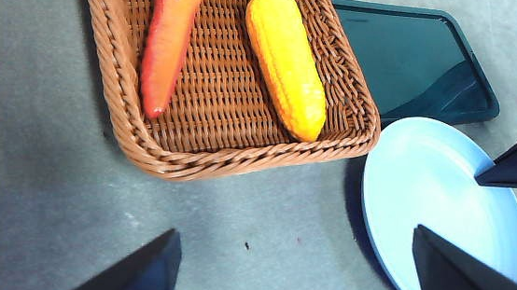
From the gripper's fingertips, which is farther away: the corn or the brown wicker basket at (105, 52)?
Answer:
The corn
Hey, how would you shift the brown wicker basket at (105, 52) so it ends up where the carrot at (171, 16) is? Use the camera's left/right, up/down and forward/back.
Answer:
Right 0.021 m; up 0.039 m; forward 0.061 m
to line up with the flat black tray at (412, 52), should the gripper go left or right?
Answer:
Right
